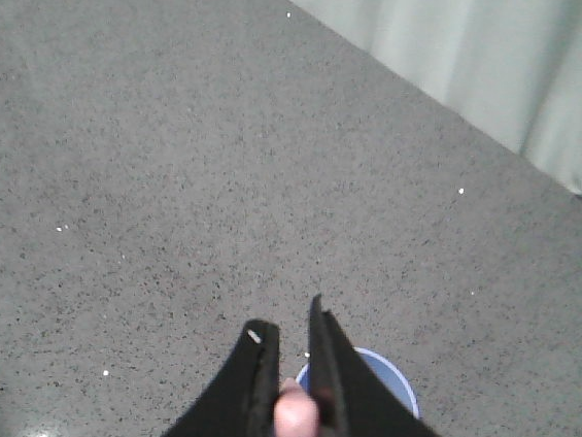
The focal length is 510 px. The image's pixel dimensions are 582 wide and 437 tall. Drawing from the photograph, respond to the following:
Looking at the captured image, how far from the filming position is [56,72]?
2.089 ft

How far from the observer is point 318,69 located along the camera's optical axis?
689mm

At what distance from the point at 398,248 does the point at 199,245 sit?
20.1 cm

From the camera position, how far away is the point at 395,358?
44.8 centimetres

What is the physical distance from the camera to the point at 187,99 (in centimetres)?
62.9

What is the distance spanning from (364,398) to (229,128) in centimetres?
55.0

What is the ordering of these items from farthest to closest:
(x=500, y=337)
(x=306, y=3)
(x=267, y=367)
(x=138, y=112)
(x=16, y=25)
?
(x=306, y=3) → (x=16, y=25) → (x=138, y=112) → (x=500, y=337) → (x=267, y=367)

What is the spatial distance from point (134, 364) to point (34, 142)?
0.291 m

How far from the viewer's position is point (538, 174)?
0.600 meters

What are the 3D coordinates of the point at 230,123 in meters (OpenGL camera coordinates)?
(-0.073, 0.115, -0.610)

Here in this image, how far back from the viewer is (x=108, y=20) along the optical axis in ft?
2.354

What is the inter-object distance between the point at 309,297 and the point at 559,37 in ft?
1.163

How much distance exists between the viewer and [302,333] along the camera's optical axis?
0.453 m

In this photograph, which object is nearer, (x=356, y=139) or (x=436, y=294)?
(x=436, y=294)

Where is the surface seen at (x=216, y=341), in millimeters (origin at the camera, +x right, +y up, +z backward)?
(-65, -108, -443)

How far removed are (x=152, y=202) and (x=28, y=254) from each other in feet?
0.412

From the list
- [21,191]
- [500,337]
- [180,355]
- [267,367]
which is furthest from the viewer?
[21,191]

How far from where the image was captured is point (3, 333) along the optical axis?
432mm

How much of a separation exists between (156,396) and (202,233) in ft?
0.535

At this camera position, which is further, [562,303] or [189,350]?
[562,303]

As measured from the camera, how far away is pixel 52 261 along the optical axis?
0.477m

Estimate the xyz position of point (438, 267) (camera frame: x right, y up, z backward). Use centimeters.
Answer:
(14.7, -4.9, -50.9)

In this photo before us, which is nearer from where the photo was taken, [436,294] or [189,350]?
[189,350]
